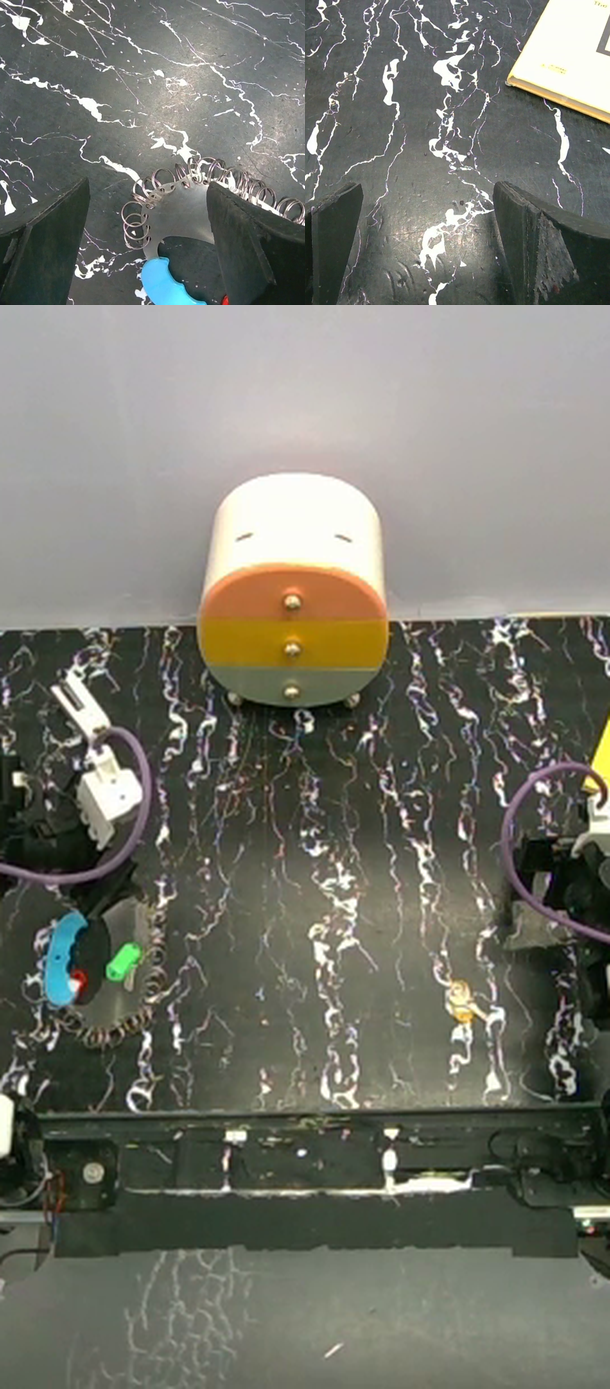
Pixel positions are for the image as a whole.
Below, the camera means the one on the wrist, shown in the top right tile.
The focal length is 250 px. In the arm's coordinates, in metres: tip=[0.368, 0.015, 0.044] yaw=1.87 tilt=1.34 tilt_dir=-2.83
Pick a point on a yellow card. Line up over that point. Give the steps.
Yellow card: at (585, 51)
Where the gripper would land: (423, 198)
Gap right in the picture ≈ 0.140 m
Gap up in the picture ≈ 0.120 m
Picture right, in the arm's axes = (cos(yaw), sin(yaw)) = (cos(1.87), sin(1.87)) = (-0.295, 0.956)
Picture up, in the arm's axes = (-sin(yaw), cos(yaw)) = (-0.956, -0.295)
Move = gap right × picture right + gap up × picture up = 0.140 × (-0.295, 0.956) + 0.120 × (-0.956, -0.295) = (-0.156, 0.098) m
Target = tip + move = (0.368, 0.015) + (-0.156, 0.098) = (0.212, 0.113) m
Distance to move = √((-0.156)² + 0.098²) = 0.184 m
Lined up before moving (within 0.02 m)? 0.184 ≥ 0.02, so no
